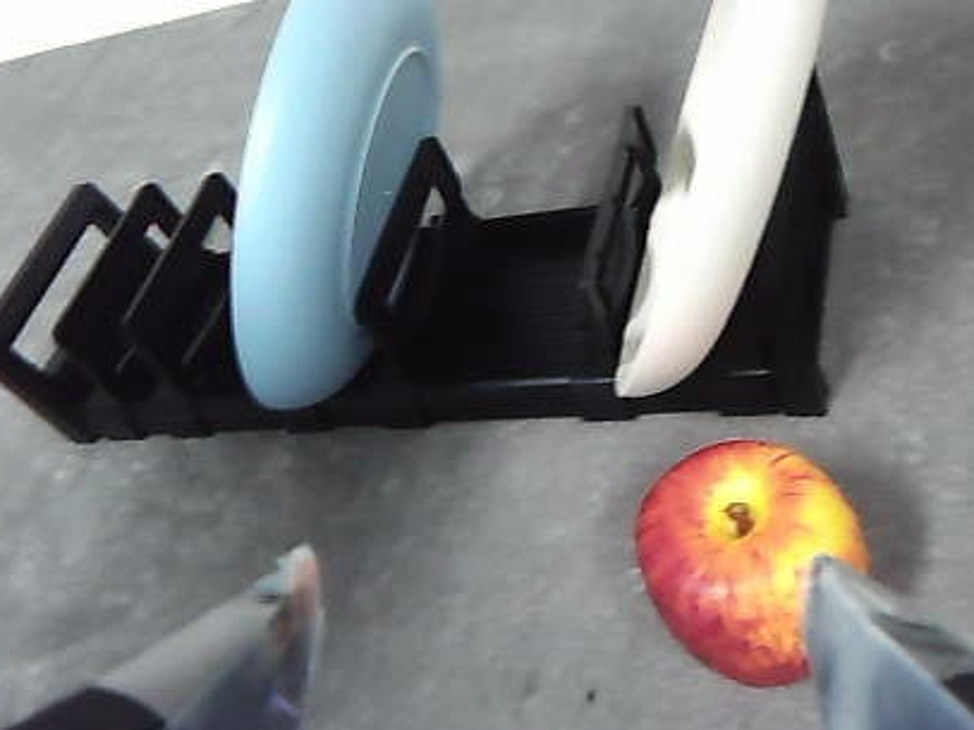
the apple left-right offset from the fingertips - right: 5.5 cm
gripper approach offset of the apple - 16.0 cm
